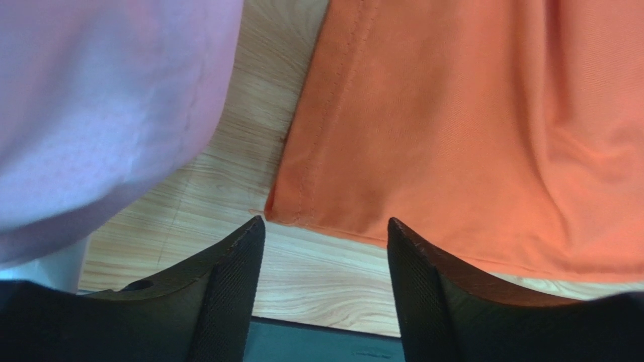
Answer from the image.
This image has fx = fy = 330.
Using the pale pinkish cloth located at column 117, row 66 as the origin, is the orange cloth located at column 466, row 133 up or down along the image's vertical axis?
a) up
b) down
b
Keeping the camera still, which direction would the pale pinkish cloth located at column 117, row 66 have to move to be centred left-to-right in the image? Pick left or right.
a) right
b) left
a
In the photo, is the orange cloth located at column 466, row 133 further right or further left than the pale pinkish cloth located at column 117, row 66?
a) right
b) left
a
